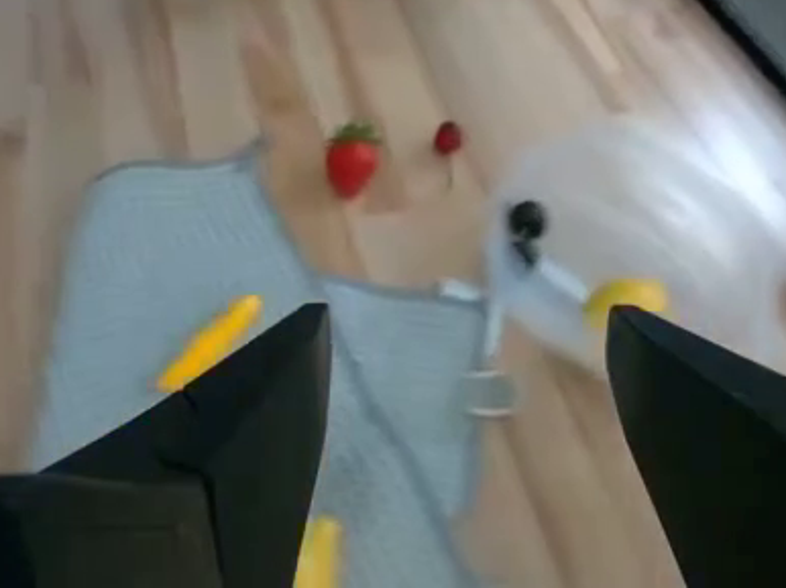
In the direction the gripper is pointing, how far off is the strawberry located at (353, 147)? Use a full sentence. The strawberry located at (353, 147) lies ahead of the gripper tips, along the gripper axis, by 30.0 centimeters.
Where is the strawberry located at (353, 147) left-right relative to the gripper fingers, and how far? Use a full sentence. Taken left-right from the claw, the strawberry located at (353, 147) is located 5.5 centimeters left.
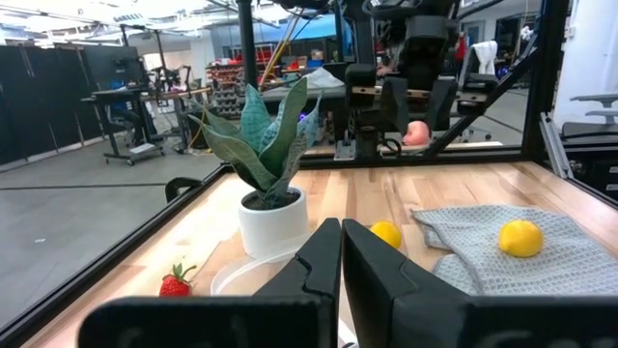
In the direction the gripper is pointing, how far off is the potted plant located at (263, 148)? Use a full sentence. The potted plant located at (263, 148) lies ahead of the gripper tips, along the gripper axis, by 29.1 centimeters.
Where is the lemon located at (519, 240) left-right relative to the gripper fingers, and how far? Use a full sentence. Taken left-right from the claw, the lemon located at (519, 240) is located 22.5 centimeters right.
